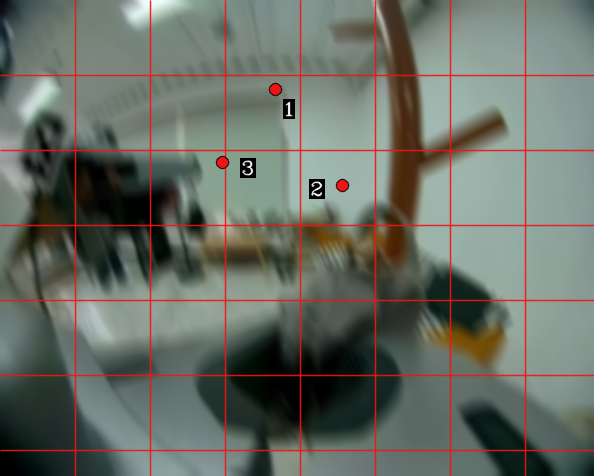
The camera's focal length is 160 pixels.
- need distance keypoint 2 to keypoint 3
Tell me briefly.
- Roughly 1.87 m.
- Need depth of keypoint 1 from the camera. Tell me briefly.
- It's 1.91 m away.
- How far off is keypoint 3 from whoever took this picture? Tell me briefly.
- I'd say 2.31 m.
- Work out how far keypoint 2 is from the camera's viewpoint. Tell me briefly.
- I'd estimate 2.38 m.
